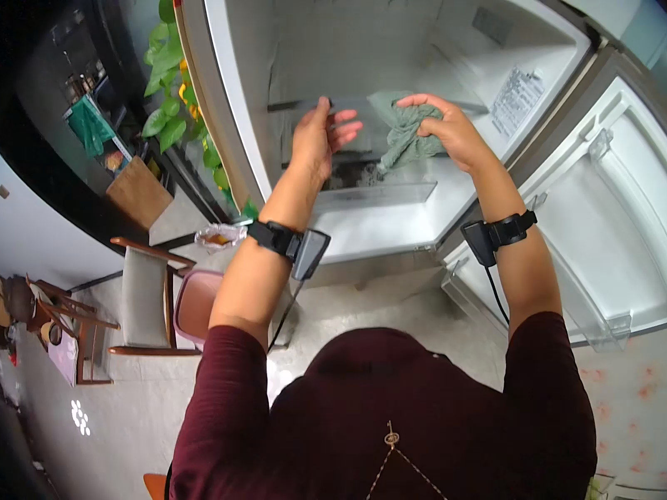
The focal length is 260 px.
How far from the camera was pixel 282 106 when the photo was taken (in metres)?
0.348

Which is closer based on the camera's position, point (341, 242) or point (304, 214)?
point (304, 214)

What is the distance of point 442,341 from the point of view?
1326 millimetres

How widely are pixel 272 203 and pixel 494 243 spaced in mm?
311

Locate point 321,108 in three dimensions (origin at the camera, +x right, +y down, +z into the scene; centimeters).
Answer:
(-2.3, -21.2, 34.1)

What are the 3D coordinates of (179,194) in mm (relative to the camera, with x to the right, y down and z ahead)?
(-1252, -453, 1758)

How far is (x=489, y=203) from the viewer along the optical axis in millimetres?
301

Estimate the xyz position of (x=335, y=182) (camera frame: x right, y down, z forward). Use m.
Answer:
(0.003, -0.217, 0.806)

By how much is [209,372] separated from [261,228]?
186 millimetres

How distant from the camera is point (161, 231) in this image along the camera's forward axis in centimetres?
155.5

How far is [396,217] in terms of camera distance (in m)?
0.781

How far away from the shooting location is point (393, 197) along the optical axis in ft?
2.603

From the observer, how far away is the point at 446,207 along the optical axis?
650 mm

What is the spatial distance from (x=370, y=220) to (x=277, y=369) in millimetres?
1036

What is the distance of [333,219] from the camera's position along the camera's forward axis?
2.552 feet

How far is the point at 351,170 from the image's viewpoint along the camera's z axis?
818mm

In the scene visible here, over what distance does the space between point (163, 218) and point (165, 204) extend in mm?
196

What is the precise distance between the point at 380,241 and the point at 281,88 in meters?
0.537

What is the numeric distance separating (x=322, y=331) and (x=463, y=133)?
4.224 ft
